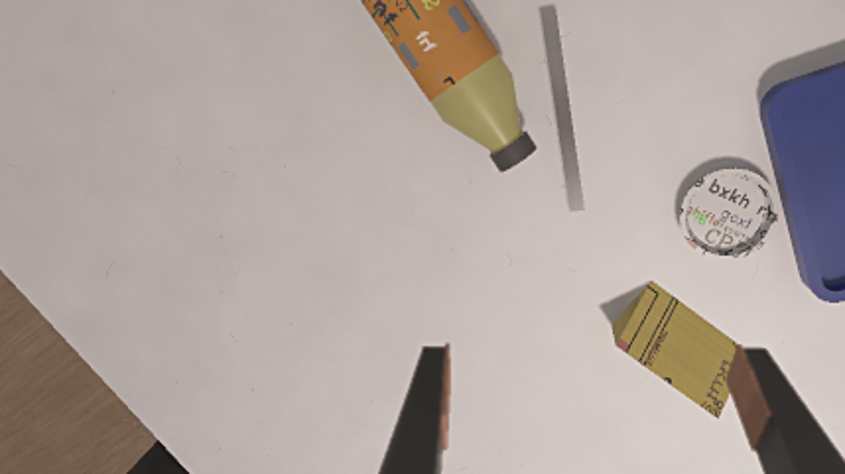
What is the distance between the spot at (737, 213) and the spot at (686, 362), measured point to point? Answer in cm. 11.5 cm.
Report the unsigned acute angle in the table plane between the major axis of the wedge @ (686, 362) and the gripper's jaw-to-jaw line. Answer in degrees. 36 deg.
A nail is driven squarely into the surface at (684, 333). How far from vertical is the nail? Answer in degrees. 35 deg.
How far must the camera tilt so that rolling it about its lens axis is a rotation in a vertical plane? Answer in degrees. 69 deg.
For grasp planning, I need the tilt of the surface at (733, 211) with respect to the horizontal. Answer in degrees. 0 deg.
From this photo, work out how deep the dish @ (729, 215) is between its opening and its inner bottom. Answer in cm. 0.8 cm.
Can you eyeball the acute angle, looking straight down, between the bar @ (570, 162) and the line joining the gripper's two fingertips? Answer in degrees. 80 deg.
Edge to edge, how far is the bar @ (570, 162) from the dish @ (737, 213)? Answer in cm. 6.6 cm.
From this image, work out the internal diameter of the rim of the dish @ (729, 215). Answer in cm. 6.0 cm.
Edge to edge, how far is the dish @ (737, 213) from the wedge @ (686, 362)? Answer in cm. 4.0 cm.
